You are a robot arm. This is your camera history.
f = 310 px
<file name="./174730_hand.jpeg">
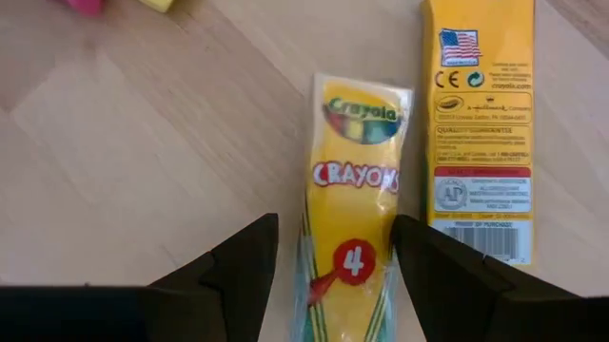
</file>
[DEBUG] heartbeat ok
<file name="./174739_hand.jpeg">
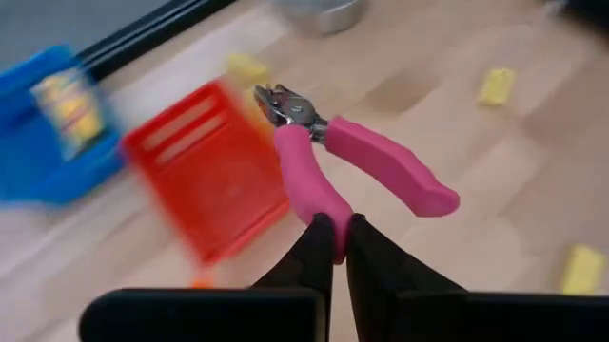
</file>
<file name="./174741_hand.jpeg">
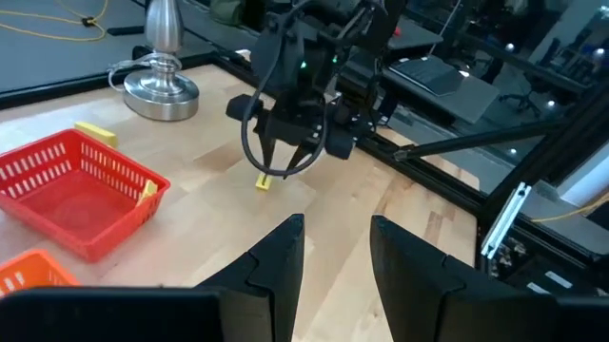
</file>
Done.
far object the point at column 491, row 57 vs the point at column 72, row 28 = the point at column 491, row 57
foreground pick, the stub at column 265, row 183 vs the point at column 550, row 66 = the stub at column 265, row 183
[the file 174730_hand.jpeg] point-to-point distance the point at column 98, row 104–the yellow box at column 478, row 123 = 14.9 centimeters
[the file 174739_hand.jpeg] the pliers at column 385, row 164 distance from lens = 14.1 centimeters
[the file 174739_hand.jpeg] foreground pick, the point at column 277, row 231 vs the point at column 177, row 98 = the point at column 277, row 231
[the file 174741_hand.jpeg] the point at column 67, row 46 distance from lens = 232.9 centimeters
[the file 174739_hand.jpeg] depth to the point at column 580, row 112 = 34.6 centimeters
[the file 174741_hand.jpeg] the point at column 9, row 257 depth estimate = 30.4 centimeters
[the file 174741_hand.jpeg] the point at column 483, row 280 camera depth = 6.2 centimeters
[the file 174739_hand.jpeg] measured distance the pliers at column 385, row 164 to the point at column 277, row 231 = 18.4 centimeters
